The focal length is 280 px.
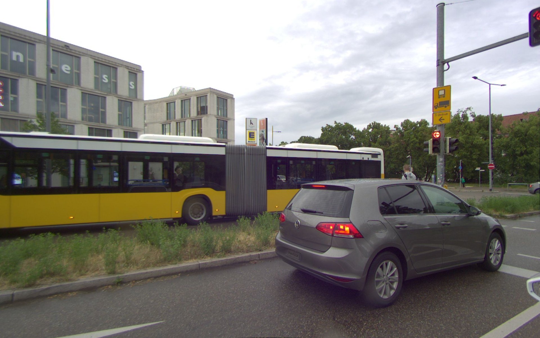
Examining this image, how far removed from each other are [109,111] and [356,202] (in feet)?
131

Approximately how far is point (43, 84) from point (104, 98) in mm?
27678

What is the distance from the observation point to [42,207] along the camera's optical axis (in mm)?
7863

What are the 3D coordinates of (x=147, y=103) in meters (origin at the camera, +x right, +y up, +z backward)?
(-25.68, 13.34, -57.20)

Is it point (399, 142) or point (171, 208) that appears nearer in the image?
point (171, 208)

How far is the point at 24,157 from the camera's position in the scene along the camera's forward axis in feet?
25.4

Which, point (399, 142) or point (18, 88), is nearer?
point (18, 88)

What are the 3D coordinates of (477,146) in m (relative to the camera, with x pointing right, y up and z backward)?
(34.94, 4.08, -47.12)

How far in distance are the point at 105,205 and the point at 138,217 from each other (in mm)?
998

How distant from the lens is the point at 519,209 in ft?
38.3

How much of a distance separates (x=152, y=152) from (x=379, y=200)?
26.1ft

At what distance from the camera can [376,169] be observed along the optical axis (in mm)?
14024

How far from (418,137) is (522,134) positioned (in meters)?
15.8

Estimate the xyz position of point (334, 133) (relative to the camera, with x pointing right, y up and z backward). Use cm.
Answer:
(1394, 817, -6190)

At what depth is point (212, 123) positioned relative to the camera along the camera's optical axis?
4974cm

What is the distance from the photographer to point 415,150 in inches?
2178

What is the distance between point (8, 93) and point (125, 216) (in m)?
30.9

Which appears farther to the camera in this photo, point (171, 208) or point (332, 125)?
point (332, 125)

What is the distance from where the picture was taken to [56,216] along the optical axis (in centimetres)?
800

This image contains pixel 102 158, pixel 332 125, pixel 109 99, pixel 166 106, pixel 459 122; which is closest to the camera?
pixel 102 158

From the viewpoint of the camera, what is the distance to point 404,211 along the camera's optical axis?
3.62 meters

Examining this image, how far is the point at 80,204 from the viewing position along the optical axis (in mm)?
8255

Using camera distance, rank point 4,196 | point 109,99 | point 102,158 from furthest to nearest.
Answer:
1. point 109,99
2. point 102,158
3. point 4,196
